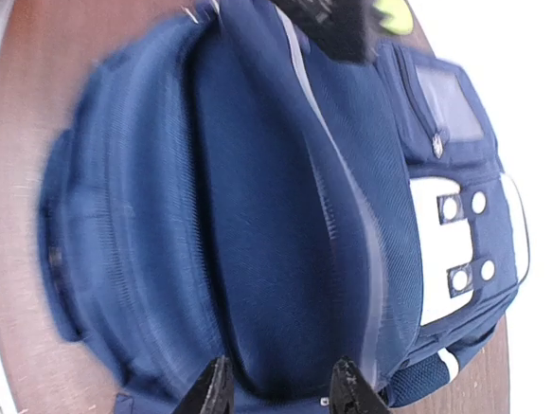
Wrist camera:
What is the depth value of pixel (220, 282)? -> about 157 mm
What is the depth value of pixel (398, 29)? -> about 485 mm
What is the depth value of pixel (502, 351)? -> about 446 mm
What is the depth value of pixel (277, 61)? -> about 168 mm
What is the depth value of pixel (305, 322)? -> about 163 mm
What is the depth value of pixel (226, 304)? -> about 156 mm
